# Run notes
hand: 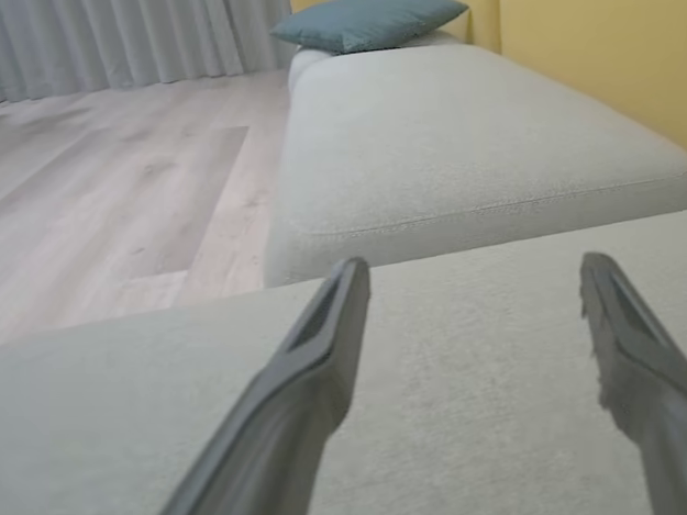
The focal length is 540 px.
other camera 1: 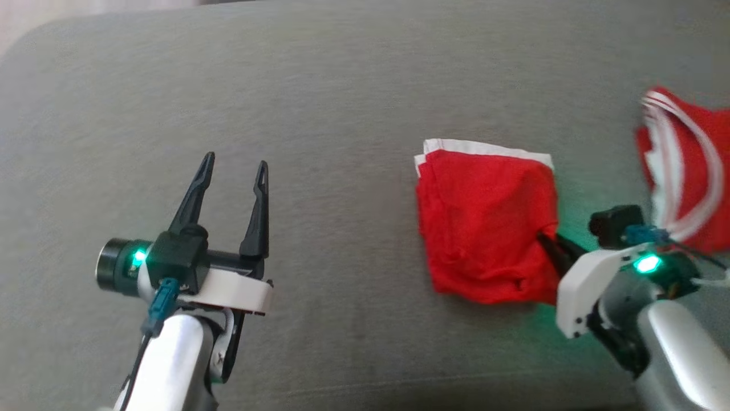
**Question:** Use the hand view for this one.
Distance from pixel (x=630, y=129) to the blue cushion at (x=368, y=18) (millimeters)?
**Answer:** about 1084 mm

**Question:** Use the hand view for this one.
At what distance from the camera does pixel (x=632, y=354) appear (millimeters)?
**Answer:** about 72 mm

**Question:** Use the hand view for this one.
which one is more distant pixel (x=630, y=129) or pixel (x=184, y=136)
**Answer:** pixel (x=184, y=136)

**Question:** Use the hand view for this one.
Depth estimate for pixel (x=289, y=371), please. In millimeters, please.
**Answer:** about 79 mm

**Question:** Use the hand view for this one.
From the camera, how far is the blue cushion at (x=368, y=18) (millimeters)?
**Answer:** about 1581 mm

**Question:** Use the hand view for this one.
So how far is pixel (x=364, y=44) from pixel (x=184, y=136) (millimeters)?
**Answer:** about 1084 mm

